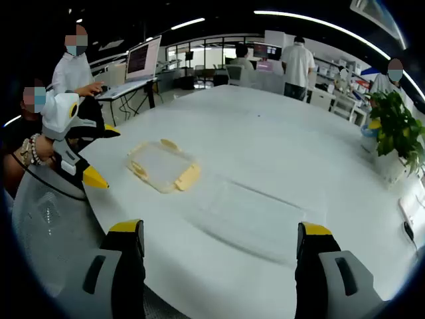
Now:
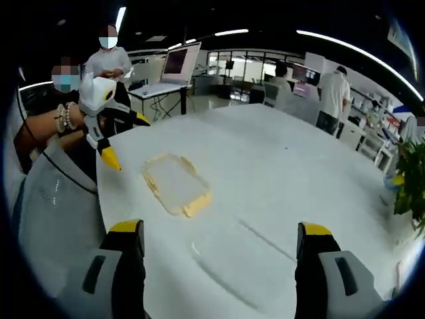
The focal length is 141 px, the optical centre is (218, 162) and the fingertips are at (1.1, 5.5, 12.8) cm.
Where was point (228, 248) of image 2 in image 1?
[228, 208]
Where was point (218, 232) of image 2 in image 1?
[214, 196]
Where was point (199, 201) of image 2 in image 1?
[189, 172]
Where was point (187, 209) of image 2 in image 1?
[179, 183]
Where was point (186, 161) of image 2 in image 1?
[167, 141]
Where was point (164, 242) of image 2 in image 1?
[161, 222]
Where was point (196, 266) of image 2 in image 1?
[201, 234]
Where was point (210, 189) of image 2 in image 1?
[195, 161]
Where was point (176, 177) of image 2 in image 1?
[161, 159]
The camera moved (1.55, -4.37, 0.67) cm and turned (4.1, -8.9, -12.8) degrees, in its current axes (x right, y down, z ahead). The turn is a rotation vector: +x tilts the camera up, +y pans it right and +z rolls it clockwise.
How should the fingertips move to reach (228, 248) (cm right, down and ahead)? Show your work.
In image 1: (228, 208)
Lens distortion: too large to triangulate
Depth by eye ≈ 19.9 cm
Right of the camera ≈ 1.6 cm
Down from the camera ≈ 14.1 cm
Offset = (right, down, depth) − fingertips = (1.6, 14.1, 19.9) − (1.1, 5.5, 12.8) = (0.5, 8.6, 7.1) cm
If I closed now, would that point be between the fingertips? no
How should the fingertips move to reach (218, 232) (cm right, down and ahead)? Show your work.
In image 1: (214, 196)
Lens distortion: too large to triangulate
Depth by eye ≈ 22.2 cm
Right of the camera ≈ 0.0 cm
Down from the camera ≈ 12.1 cm
Offset = (right, down, depth) − fingertips = (0.0, 12.1, 22.2) − (1.1, 5.5, 12.8) = (-1.1, 6.6, 9.4) cm
If I closed now, would that point be between the fingertips? no
